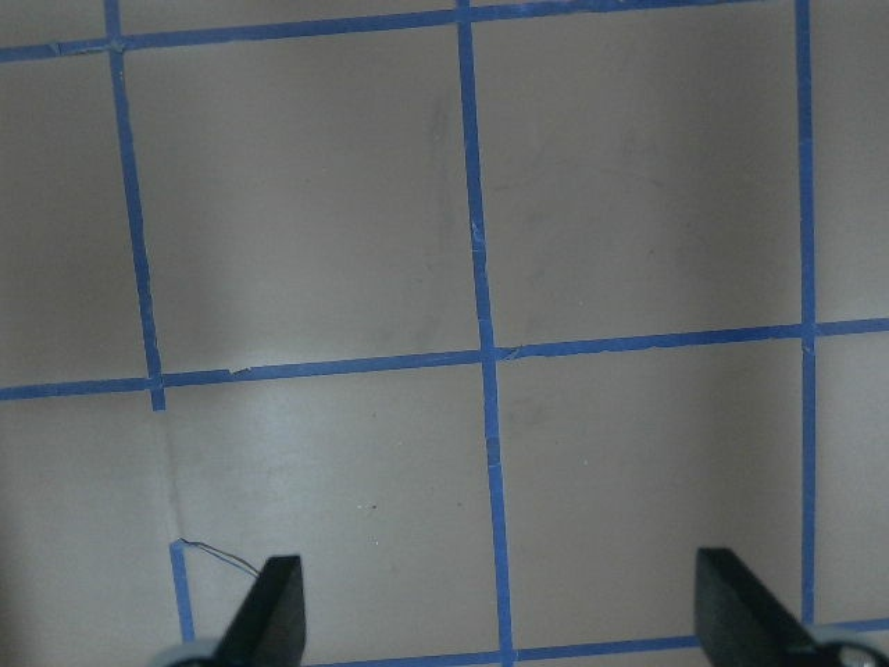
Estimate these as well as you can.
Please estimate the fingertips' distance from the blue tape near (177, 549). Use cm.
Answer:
approx. 41 cm
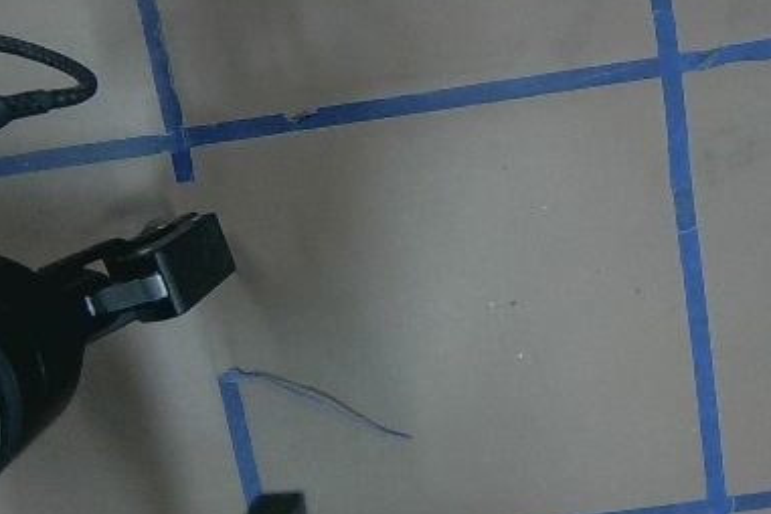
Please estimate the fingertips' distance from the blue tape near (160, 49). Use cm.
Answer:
approx. 37 cm
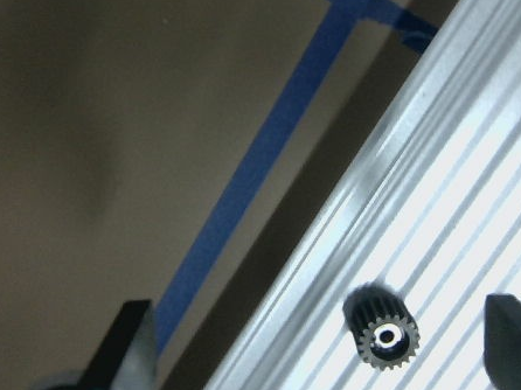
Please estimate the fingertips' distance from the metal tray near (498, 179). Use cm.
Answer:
approx. 8 cm
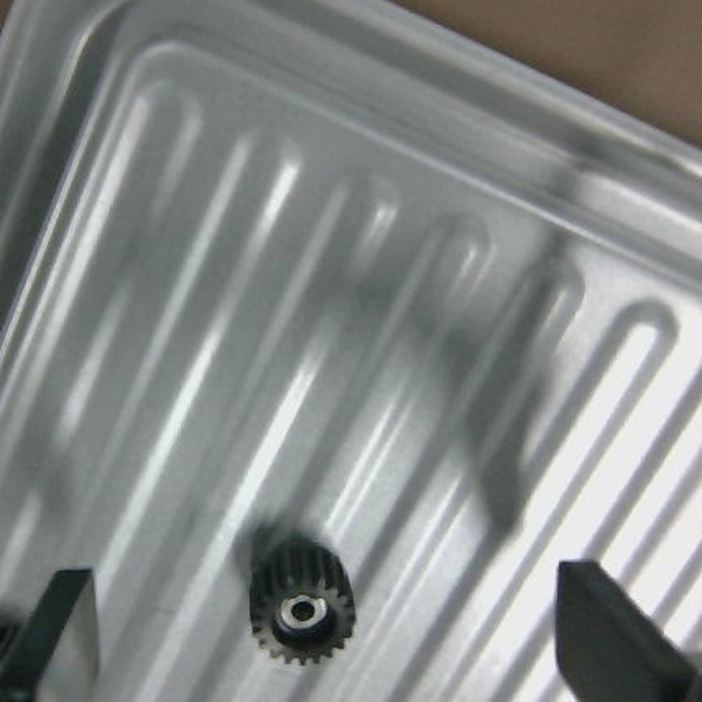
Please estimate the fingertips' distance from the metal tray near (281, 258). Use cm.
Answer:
approx. 7 cm
